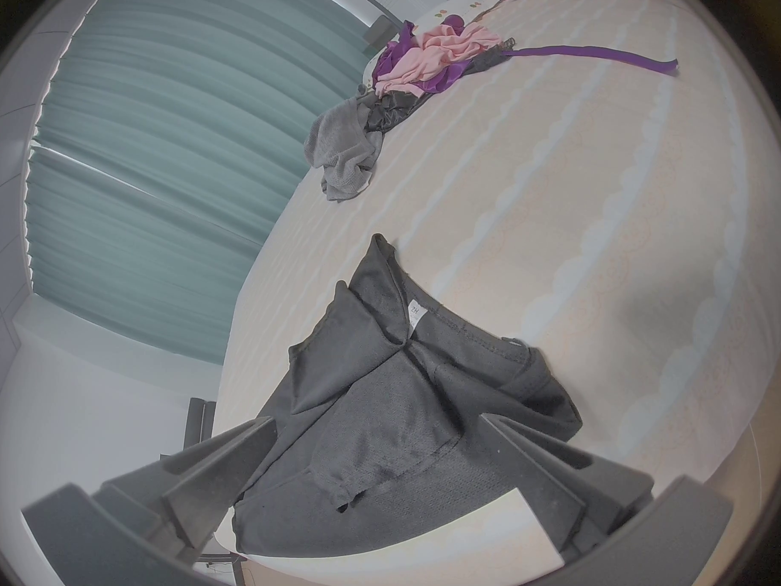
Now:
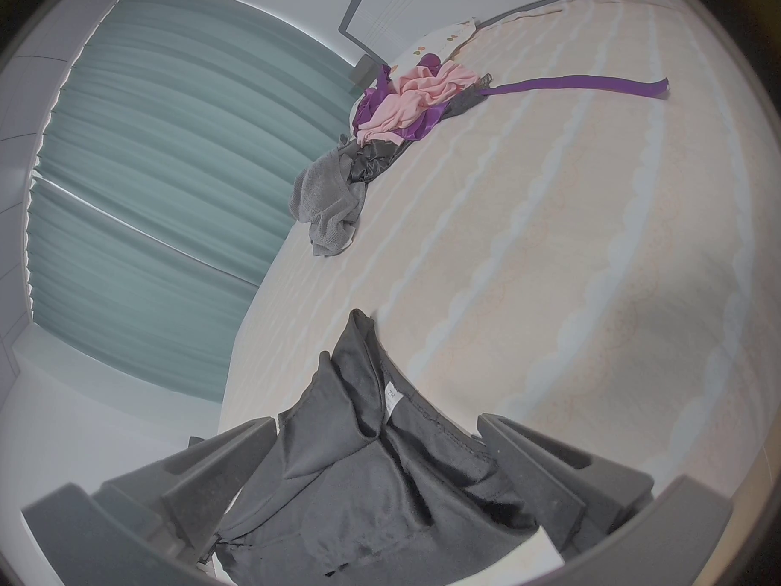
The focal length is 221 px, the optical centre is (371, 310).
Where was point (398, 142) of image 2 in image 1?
[418, 93]
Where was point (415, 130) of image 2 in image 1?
[436, 83]
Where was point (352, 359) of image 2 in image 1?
[372, 281]
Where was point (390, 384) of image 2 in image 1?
[413, 301]
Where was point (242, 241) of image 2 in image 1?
[247, 199]
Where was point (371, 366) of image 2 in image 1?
[394, 284]
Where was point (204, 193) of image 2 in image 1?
[209, 150]
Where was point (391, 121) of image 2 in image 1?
[413, 73]
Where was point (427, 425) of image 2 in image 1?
[453, 334]
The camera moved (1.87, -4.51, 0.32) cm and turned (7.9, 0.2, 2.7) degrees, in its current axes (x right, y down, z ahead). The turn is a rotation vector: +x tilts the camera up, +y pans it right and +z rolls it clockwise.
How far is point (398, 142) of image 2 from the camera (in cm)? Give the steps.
Match in image 1: (418, 93)
Lens distortion: too large to triangulate
Estimated depth ≈ 36.3 cm
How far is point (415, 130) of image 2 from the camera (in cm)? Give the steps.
Match in image 1: (436, 83)
Lens distortion: too large to triangulate
Estimated depth ≈ 32.5 cm
